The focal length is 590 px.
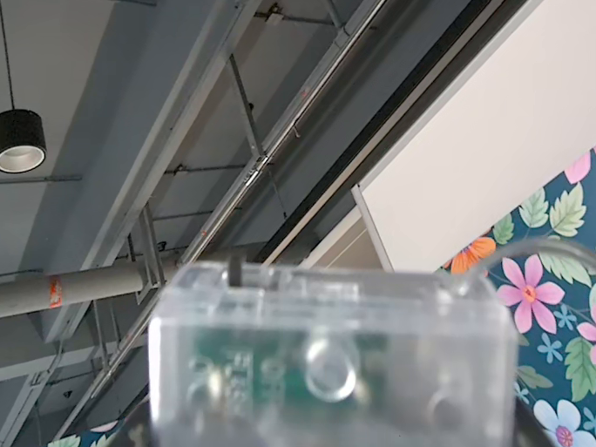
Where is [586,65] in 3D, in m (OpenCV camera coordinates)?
(0.412, -0.211, 0.801)

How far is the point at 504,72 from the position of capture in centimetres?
91.0

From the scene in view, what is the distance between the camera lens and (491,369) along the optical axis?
7.8cm

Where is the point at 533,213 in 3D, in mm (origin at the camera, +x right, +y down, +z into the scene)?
(316, -18, 790)

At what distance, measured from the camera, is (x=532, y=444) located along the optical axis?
3.44 inches

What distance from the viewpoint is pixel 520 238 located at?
0.811 meters

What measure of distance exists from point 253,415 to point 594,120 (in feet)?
2.808

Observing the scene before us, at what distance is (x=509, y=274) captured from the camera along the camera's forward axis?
2.740ft

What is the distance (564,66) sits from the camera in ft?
2.715

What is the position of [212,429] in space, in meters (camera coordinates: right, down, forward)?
(-0.011, 0.023, 0.081)

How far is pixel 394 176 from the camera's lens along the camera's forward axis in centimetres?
115.0

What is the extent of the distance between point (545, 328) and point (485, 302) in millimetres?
795

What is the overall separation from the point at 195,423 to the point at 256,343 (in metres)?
0.013

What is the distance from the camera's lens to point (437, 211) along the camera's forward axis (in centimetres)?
106.4

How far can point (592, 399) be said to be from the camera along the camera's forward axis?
0.767m
